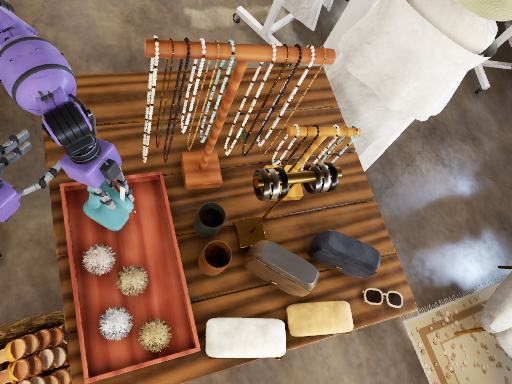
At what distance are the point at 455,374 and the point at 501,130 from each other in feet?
6.737

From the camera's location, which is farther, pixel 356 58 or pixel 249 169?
pixel 356 58

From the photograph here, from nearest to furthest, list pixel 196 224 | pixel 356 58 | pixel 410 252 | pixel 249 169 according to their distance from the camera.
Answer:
pixel 196 224
pixel 249 169
pixel 356 58
pixel 410 252

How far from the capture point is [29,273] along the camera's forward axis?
2009 mm

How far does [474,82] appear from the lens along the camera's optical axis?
357.9 centimetres

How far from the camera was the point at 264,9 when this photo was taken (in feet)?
10.475

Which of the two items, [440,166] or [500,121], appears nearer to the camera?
[440,166]

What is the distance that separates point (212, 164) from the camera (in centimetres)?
125.8

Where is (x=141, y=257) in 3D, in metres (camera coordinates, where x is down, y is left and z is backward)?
(0.175, 0.307, -1.112)

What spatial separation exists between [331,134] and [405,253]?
6.188ft

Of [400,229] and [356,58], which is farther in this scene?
[400,229]

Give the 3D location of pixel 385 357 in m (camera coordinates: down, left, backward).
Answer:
(0.941, -0.736, -2.360)

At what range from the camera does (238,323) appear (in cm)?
109.9

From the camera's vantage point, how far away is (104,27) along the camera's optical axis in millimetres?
2701

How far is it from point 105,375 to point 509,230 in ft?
9.877

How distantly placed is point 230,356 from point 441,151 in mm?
2639

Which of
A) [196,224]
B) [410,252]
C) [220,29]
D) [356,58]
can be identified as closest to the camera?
[196,224]

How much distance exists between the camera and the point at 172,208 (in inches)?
47.32

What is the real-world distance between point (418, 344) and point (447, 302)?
36.8cm

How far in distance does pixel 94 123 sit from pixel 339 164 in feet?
2.850

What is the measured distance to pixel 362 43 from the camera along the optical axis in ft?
4.860

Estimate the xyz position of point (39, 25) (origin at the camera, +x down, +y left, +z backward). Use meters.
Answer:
(-1.030, 1.339, -2.568)

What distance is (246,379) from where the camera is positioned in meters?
2.101
